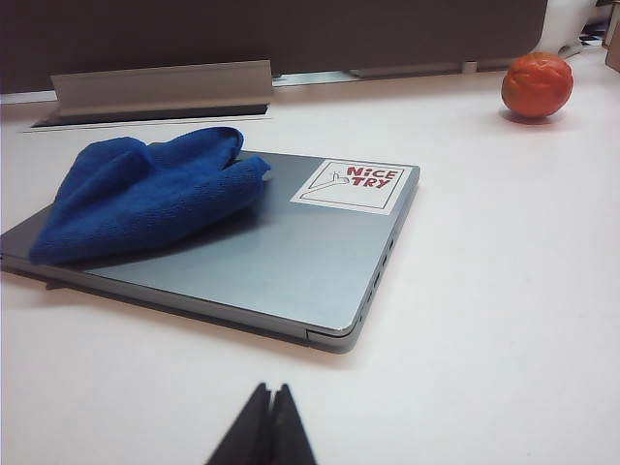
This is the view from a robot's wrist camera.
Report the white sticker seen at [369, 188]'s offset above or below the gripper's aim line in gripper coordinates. 94 millimeters down
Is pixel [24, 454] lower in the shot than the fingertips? yes
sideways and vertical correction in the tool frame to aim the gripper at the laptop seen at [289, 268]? 14 millimeters left and 104 millimeters down
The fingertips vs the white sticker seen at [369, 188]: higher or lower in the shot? lower
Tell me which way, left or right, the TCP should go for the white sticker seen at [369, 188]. right
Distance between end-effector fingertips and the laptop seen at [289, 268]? 217 millimeters
